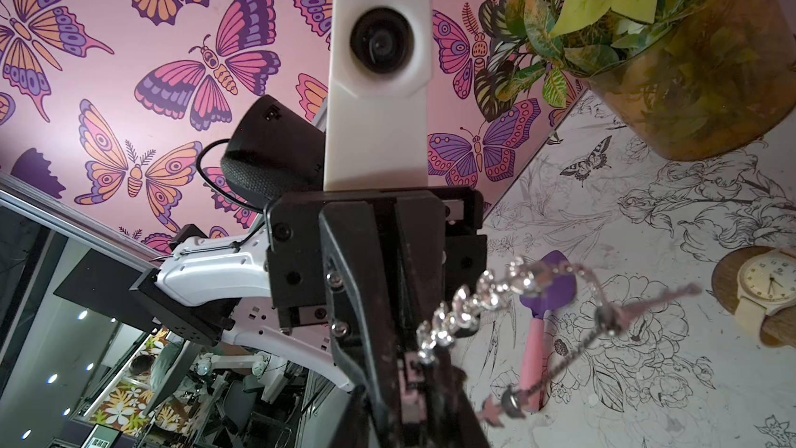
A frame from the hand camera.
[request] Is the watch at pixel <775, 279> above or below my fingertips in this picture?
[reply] above
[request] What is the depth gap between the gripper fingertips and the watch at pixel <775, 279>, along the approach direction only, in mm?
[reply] 103 millimetres
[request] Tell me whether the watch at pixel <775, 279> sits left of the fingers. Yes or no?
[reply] no
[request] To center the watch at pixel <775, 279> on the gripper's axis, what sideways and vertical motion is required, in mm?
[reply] 230 millimetres right, then 32 millimetres down
